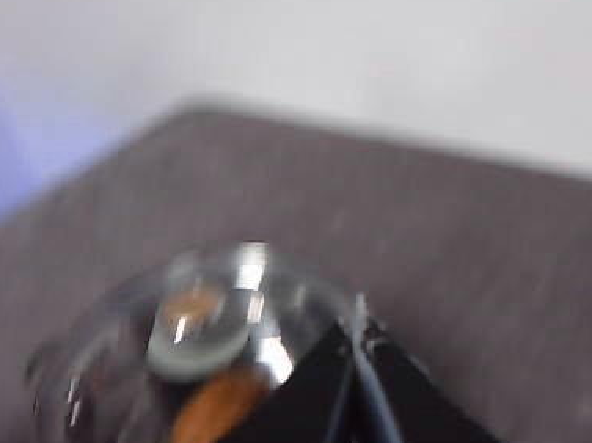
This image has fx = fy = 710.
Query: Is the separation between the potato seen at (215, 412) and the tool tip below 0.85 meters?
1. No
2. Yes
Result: 2. Yes
